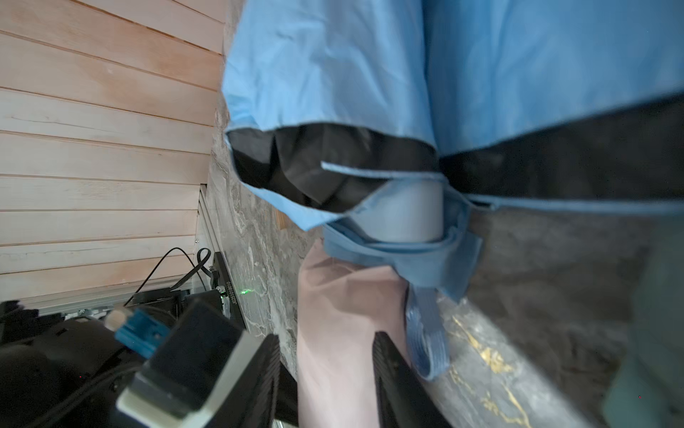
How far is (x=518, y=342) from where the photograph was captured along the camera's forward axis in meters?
0.09

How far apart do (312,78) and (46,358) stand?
19.2 centimetres

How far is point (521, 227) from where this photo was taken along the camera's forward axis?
0.298ft

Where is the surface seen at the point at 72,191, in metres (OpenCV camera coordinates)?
(-0.477, -0.033, 0.444)

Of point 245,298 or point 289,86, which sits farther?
point 245,298

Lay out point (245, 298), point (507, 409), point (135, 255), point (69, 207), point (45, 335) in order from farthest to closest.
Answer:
point (135, 255), point (69, 207), point (245, 298), point (45, 335), point (507, 409)

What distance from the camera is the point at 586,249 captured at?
0.256ft

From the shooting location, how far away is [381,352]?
82 millimetres

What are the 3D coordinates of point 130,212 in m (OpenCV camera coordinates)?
(-0.431, 0.003, 0.520)

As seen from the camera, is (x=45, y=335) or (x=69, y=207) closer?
(x=45, y=335)

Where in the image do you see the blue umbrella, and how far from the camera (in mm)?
(333, 74), 67 mm

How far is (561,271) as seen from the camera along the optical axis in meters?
0.08

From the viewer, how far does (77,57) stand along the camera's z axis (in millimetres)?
352

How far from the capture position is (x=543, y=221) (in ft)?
0.28

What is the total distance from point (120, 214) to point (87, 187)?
0.252 feet

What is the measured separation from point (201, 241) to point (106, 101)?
31.4 centimetres

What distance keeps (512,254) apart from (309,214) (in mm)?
81

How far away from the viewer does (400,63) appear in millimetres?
66
